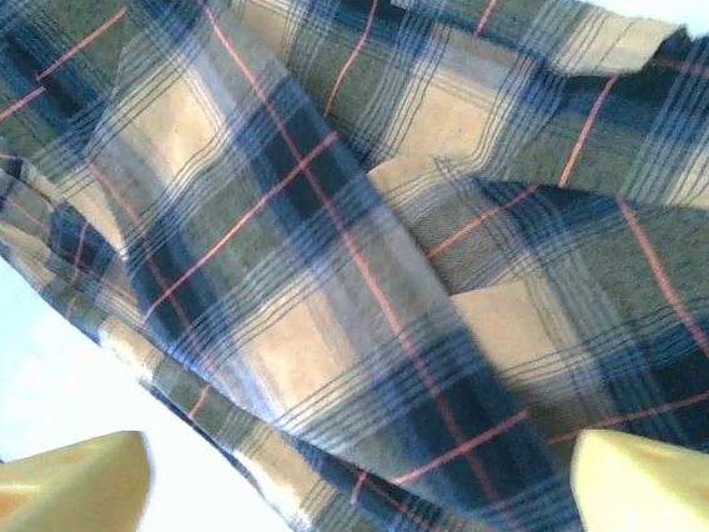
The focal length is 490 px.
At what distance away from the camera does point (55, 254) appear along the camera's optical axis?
365mm

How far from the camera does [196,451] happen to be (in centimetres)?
30.3

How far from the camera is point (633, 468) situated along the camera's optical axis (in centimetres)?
7.4

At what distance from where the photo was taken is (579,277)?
0.677ft

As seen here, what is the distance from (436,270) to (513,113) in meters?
0.08

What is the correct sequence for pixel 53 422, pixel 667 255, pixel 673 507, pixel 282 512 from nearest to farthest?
pixel 673 507
pixel 667 255
pixel 282 512
pixel 53 422

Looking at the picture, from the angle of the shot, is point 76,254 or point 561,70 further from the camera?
point 76,254

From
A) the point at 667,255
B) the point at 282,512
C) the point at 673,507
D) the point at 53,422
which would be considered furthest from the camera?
the point at 53,422

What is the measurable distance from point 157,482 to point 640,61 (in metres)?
0.35

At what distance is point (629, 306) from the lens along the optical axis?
0.20 metres

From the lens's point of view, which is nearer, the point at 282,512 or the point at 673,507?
the point at 673,507

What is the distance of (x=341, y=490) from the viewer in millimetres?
241

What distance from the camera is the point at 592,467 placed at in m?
0.09

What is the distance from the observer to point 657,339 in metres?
0.19

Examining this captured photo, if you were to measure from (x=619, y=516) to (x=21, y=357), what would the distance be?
17.52 inches

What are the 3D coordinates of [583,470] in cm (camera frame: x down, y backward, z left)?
(3.8, -9.0, -4.3)

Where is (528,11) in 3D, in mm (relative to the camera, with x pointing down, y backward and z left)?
(-112, -215, -77)

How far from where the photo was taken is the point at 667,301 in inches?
7.49

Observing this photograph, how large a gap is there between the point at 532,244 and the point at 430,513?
0.13 m

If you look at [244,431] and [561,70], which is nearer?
[561,70]

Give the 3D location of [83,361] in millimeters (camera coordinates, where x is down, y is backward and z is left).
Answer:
(70, -358, 198)

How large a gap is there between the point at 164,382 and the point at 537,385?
222 millimetres

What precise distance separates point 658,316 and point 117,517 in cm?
19.5
